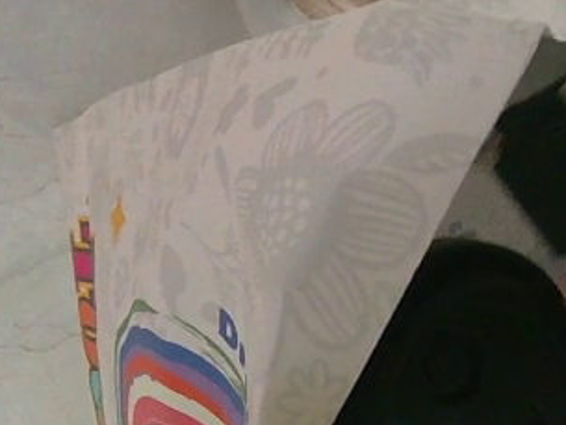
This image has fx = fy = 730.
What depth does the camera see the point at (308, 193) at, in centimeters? Somewhere near 8.3 cm.
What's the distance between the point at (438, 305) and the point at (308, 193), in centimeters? That's roughly 9.7 cm.
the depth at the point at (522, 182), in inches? Approximately 3.8 in.
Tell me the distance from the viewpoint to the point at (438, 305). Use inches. Looks like 6.7 in.
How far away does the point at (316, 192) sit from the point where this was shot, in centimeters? 8.2 cm or so.
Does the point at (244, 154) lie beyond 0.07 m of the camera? Yep
